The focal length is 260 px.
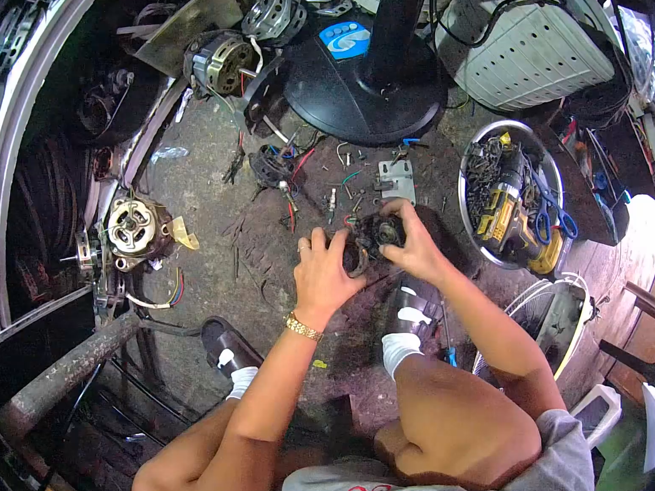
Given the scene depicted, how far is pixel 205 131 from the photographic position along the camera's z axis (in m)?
0.49

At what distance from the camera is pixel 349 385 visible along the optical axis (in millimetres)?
598

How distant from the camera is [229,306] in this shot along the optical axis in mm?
567

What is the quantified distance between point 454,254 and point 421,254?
0.776 ft

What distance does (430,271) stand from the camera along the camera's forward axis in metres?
0.34

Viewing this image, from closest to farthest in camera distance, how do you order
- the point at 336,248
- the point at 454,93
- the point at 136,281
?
the point at 336,248 → the point at 454,93 → the point at 136,281

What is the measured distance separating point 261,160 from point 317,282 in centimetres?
22.6

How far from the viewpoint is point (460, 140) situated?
476mm

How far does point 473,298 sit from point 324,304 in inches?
8.31

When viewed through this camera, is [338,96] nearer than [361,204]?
Yes

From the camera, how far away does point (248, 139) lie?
1.616ft

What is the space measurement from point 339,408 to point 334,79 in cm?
76.7

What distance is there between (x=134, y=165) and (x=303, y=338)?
1.719 ft

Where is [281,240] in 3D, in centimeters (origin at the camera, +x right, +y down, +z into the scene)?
(-9.3, -0.9, 52.9)

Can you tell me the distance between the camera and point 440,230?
509mm

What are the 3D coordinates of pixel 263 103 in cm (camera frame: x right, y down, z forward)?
(-13.0, -29.2, 47.1)

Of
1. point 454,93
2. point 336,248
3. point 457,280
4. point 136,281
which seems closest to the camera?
point 457,280

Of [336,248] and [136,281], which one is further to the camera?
[136,281]

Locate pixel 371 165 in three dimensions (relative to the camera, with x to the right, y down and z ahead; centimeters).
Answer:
(8.5, -15.5, 48.8)

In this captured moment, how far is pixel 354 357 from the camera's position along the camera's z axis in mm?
587

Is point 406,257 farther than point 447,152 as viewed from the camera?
No

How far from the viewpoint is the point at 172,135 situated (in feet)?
1.59

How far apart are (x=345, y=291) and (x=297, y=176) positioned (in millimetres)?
246
